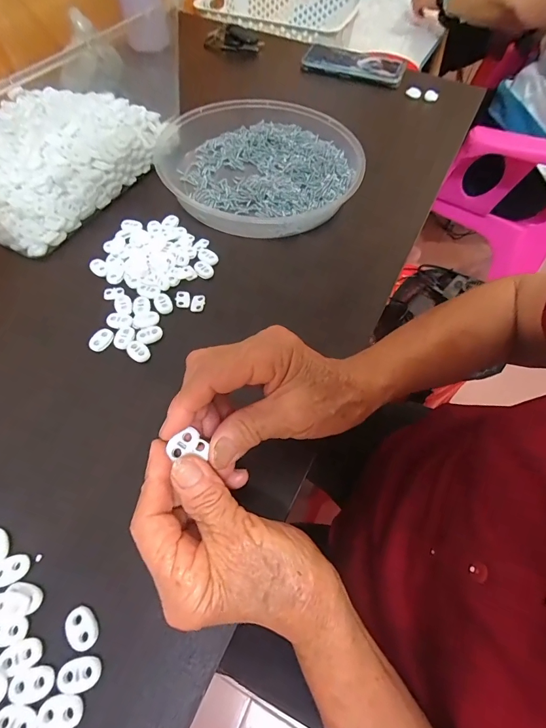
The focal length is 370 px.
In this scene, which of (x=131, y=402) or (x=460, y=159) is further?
(x=460, y=159)

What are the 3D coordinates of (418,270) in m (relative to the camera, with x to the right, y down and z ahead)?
(0.313, -0.202, 0.789)

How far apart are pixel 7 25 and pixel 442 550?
80.6 centimetres

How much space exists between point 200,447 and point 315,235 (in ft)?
0.89

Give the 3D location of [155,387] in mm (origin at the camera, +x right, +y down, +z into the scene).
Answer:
(-97, 20, 302)

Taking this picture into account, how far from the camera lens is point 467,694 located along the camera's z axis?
202 mm

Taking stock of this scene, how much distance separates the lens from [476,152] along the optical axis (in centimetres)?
77.9

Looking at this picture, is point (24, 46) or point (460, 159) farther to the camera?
point (460, 159)

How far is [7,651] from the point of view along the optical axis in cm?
20.7

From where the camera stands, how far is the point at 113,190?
0.41m

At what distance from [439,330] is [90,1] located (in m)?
0.73

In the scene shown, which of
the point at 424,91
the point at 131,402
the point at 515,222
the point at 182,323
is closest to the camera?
the point at 131,402

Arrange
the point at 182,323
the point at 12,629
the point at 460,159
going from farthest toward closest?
the point at 460,159 > the point at 182,323 > the point at 12,629

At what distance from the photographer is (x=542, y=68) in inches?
33.17

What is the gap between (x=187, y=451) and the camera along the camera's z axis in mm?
207

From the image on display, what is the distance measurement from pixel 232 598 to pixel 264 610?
0.058ft

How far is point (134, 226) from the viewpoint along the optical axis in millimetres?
389

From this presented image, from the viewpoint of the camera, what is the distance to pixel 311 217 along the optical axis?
1.254ft

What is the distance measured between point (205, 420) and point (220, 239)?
235 mm

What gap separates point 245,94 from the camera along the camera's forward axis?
651 millimetres

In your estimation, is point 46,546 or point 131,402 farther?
point 131,402

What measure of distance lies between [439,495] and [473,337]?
0.406 ft

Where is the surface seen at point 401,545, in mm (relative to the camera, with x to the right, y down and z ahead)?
(104, 147, 296)
